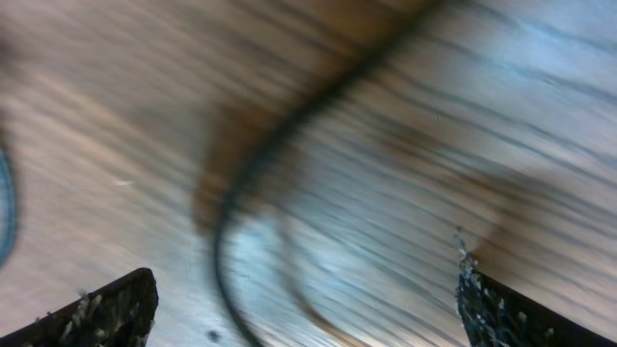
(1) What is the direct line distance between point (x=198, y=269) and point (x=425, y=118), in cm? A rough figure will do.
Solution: 10 cm
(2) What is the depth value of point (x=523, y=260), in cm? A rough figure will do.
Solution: 9 cm
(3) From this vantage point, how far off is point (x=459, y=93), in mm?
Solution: 73 mm
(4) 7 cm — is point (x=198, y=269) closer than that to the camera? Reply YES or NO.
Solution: NO
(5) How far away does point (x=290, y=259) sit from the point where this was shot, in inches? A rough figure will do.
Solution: 4 in
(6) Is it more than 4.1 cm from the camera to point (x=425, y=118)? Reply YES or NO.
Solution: YES
